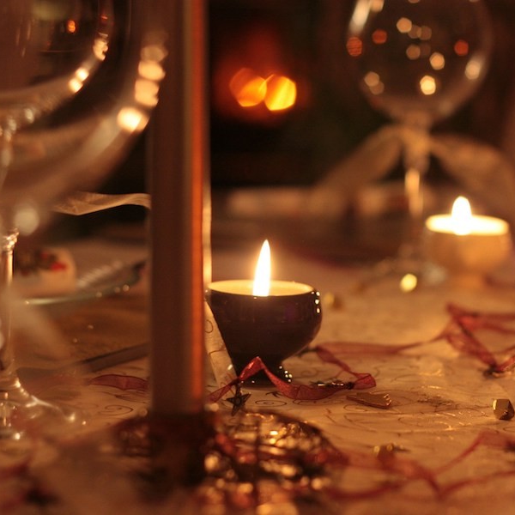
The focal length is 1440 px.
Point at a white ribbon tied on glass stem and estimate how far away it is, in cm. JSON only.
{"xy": [453, 160], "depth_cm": 102.3}
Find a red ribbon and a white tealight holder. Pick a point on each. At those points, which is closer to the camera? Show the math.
Red ribbon: pixel (299, 388), depth ≈ 63.3 cm
White tealight holder: pixel (466, 244), depth ≈ 94.6 cm
Depths: 63.3 < 94.6
Closer to the camera: red ribbon
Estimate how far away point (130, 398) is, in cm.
63.4
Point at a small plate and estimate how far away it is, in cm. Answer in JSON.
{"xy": [97, 284], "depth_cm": 78.2}
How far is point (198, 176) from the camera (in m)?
0.542
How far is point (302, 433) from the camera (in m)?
0.576
